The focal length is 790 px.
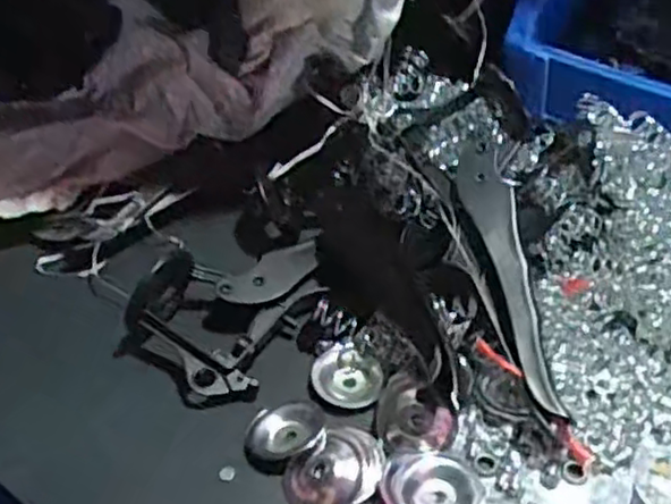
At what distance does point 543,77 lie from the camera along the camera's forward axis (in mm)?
433

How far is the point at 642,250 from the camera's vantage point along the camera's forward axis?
0.368 meters

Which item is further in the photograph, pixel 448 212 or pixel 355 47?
pixel 355 47

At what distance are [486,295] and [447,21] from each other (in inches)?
7.29

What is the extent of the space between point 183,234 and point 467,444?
0.201 m

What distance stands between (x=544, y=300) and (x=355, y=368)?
95 millimetres

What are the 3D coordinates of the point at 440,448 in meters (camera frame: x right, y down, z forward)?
(0.043, 0.081, 0.326)

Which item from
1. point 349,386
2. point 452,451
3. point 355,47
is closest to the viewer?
point 452,451

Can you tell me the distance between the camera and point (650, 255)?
367 mm

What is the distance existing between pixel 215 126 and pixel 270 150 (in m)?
0.033

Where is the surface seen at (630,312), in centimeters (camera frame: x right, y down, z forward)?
(13.6, 2.8, 35.9)

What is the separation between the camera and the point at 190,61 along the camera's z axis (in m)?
0.436

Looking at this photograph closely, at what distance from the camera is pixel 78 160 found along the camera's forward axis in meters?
0.441

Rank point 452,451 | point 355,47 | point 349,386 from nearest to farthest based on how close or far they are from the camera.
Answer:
point 452,451, point 349,386, point 355,47

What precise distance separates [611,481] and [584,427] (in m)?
0.025

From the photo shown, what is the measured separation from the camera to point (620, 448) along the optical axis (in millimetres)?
327

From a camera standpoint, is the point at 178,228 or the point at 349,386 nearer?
the point at 349,386

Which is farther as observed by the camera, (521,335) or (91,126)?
(91,126)

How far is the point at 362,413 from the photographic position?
0.345m

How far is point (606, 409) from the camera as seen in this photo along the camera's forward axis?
0.337 meters

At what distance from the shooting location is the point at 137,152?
1.442ft

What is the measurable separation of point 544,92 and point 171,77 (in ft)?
0.677

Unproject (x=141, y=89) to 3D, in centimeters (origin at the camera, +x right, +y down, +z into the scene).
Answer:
(-10.9, -9.1, 45.0)
